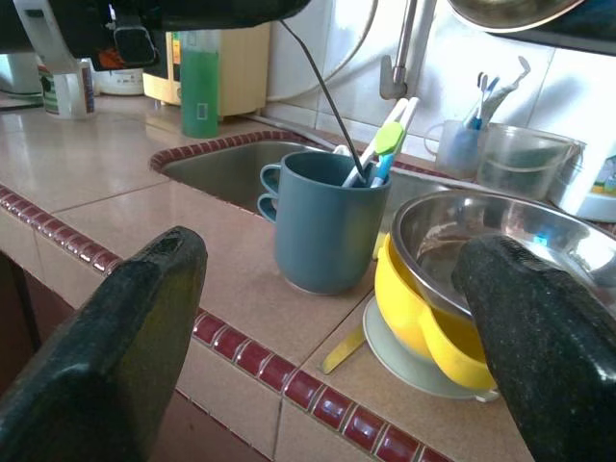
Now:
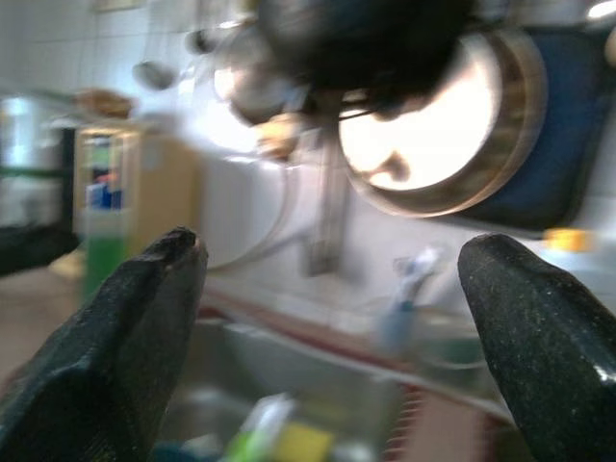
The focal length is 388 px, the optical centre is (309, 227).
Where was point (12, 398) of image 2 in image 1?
on the gripper
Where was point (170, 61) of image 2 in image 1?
out of view
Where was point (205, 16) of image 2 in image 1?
out of view
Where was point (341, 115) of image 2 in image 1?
out of view
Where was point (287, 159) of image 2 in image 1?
out of view
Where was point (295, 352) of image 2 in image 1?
hidden
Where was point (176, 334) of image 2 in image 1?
on the gripper
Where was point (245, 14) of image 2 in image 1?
out of view
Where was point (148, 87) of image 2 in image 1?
out of view
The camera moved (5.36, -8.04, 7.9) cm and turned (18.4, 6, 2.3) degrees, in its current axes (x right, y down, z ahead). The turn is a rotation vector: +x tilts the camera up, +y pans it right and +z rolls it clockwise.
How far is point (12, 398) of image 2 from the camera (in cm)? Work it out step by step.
Match in image 1: it moves with the camera, so can't triangulate
Estimated depth ≈ 5.0 cm
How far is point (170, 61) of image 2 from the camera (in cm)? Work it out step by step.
Match in image 1: out of view, so can't triangulate
Estimated depth ≈ 77.8 cm
